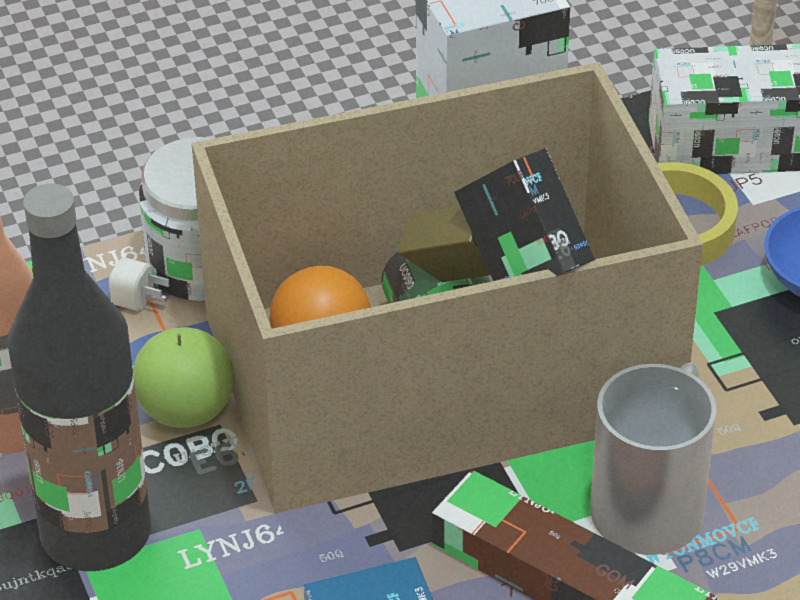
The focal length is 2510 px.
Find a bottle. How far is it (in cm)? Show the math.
Location: (76, 399)
Edges: (14, 384), (132, 370)
Span in the image = √((132 − 14)² + (384 − 370)²) = 119 px
Real span ≈ 7.5 cm
Depth = focal length × real span / span in the image = 2510 × 7.5 / 119 = 158.2 cm
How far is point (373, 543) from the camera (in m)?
1.696
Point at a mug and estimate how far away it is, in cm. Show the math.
Location: (651, 479)
Edges: (646, 554), (659, 364)
Span in the image = √((659 − 646)² + (554 − 364)²) = 190 px
Real span ≈ 12.9 cm
Depth = focal length × real span / span in the image = 2510 × 12.9 / 190 = 170.4 cm
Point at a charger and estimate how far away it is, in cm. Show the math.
Location: (134, 284)
Edges: (109, 278), (161, 292)
Span in the image = √((161 − 109)² + (292 − 278)²) = 54 px
Real span ≈ 4.0 cm
Depth = focal length × real span / span in the image = 2510 × 4.0 / 54 = 185.9 cm
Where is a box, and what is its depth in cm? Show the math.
Location: (524, 219)
Edges: (499, 168), (543, 269)
Span in the image = √((543 − 499)² + (269 − 168)²) = 110 px
Real span ≈ 7.2 cm
Depth = focal length × real span / span in the image = 2510 × 7.2 / 110 = 164.3 cm
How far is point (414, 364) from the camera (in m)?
1.654
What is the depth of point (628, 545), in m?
1.685
